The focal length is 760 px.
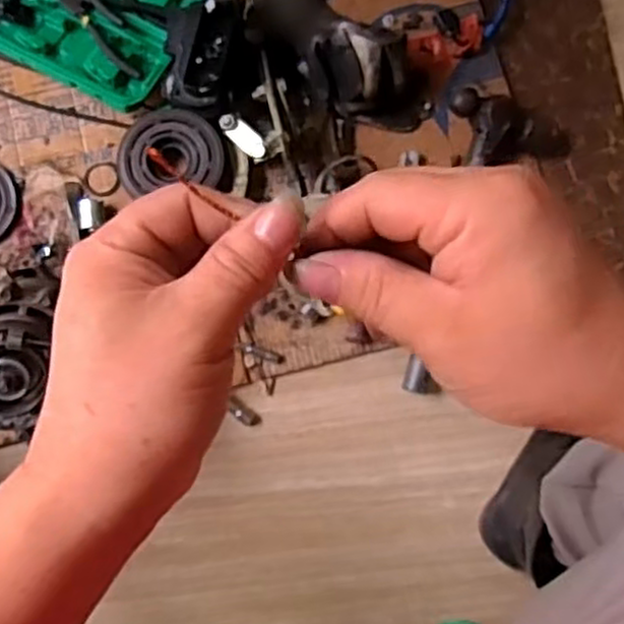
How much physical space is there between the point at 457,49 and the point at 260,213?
2.253ft

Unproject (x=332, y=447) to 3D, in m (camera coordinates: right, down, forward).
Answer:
(0.018, 0.140, 0.818)

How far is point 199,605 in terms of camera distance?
767mm

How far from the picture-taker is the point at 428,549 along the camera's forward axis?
0.821m

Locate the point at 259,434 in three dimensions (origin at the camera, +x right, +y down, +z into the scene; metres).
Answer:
(-0.057, 0.125, 0.800)

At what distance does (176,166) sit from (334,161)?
169mm

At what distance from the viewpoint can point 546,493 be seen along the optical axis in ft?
2.120

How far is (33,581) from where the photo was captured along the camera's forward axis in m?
0.234

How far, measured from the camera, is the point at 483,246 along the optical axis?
0.798 ft

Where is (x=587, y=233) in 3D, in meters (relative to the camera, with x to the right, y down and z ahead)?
(0.300, -0.090, 0.879)

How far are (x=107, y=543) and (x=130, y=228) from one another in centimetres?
10.3

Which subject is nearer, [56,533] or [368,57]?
[56,533]

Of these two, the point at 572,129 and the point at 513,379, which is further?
the point at 572,129

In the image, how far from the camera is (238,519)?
0.788 meters

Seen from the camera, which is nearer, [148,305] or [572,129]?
[148,305]

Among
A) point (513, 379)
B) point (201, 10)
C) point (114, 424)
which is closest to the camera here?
point (114, 424)

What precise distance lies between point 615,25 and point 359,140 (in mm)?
335

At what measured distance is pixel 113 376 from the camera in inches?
9.05

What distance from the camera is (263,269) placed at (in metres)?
0.253

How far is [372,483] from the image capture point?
823 millimetres

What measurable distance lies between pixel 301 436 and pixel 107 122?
0.403 meters

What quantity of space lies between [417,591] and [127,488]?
639mm

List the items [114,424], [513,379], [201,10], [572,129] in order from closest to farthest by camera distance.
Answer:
[114,424] < [513,379] < [201,10] < [572,129]
